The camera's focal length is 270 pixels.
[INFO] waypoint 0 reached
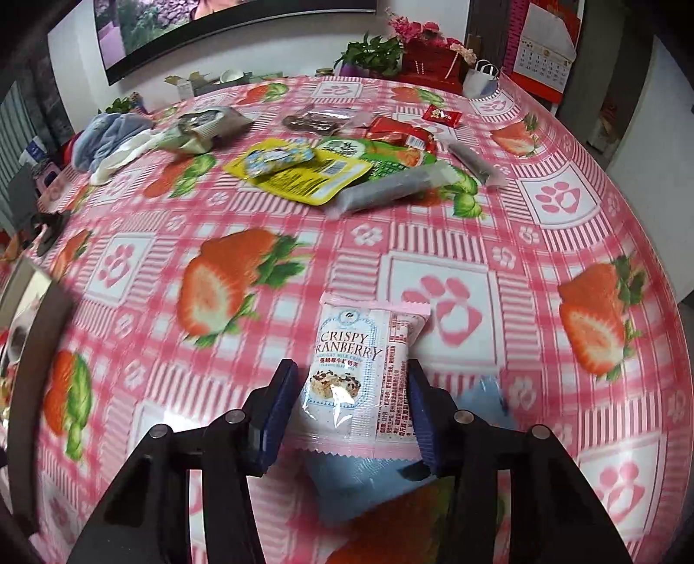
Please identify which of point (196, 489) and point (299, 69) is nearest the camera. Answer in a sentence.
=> Between point (299, 69) and point (196, 489), the nearer to the camera turns out to be point (196, 489).
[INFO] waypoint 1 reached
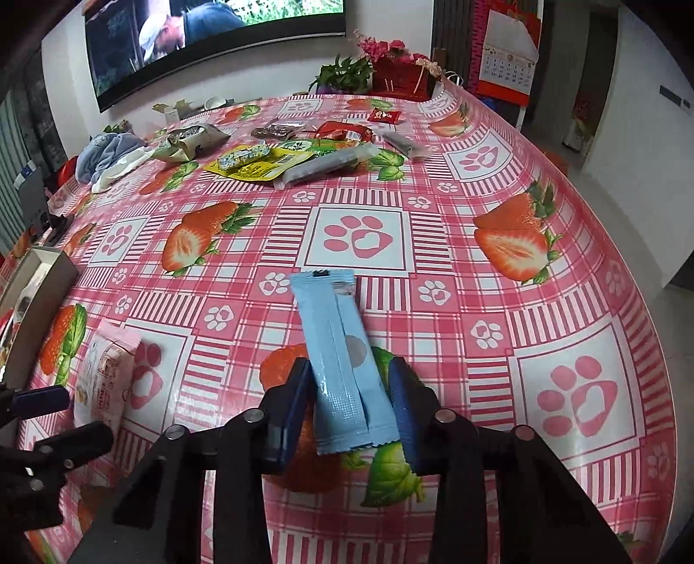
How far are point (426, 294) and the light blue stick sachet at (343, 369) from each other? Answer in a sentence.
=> In the real scene, point (426, 294) and the light blue stick sachet at (343, 369) are separated by 0.070 m, point to point.
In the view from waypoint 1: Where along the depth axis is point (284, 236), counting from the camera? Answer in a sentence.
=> Measured from the camera, point (284, 236) is 0.184 m away.
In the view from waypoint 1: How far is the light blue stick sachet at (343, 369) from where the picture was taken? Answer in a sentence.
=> The photo places the light blue stick sachet at (343, 369) at a depth of 0.115 m.
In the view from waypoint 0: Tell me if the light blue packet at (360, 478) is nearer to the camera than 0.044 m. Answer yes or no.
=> No
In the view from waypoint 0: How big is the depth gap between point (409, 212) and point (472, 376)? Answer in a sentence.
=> Measured from the camera, point (409, 212) sits behind point (472, 376) by 0.057 m.
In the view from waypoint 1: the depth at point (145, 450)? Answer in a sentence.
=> The distance from the camera to point (145, 450) is 0.096 m.
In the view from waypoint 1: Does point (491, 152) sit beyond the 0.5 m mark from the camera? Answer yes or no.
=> No
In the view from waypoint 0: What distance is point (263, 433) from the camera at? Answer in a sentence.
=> By my estimate, point (263, 433) is 0.071 m from the camera.
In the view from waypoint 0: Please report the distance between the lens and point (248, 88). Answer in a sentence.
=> The range from the camera to point (248, 88) is 0.354 m.
